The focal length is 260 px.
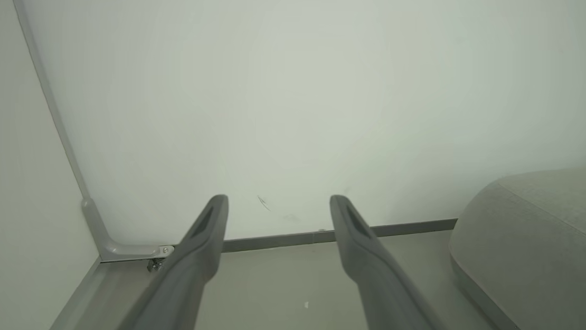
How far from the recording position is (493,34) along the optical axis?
2.247 ft

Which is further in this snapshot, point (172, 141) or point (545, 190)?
point (172, 141)

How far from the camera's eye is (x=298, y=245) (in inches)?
34.39

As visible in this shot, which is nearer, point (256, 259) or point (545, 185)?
point (545, 185)

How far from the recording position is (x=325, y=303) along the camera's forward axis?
67.7 cm

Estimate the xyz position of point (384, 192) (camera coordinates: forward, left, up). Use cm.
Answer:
(85.9, -30.1, -9.1)

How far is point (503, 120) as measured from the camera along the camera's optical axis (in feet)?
2.671

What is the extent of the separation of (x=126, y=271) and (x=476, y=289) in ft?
3.139

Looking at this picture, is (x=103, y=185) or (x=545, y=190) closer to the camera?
(x=545, y=190)

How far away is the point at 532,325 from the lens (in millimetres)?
469

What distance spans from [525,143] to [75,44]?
52.37 inches

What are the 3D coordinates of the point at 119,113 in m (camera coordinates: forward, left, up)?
(0.622, 0.433, 0.128)

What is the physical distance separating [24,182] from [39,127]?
13.0cm

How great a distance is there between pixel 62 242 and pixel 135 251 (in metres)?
0.185

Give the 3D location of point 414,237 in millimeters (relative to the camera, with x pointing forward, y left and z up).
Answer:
(921, -430, -258)

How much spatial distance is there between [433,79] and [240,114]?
1.759 feet

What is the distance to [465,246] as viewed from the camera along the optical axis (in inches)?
24.96

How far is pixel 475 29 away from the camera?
67.4cm

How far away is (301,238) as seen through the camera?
2.872ft

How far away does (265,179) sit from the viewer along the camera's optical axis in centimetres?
76.7

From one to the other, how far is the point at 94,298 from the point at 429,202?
42.17 inches
